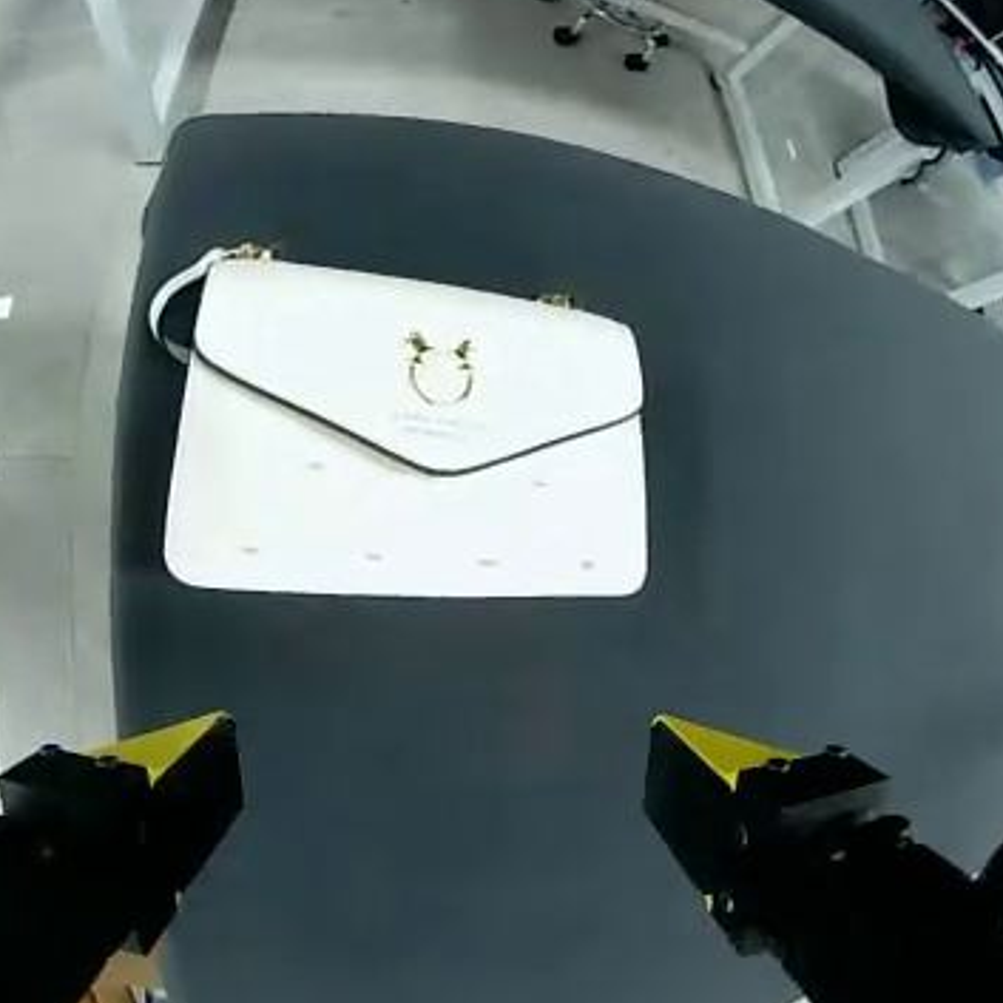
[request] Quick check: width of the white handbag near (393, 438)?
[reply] The white handbag near (393, 438): about 126 mm.
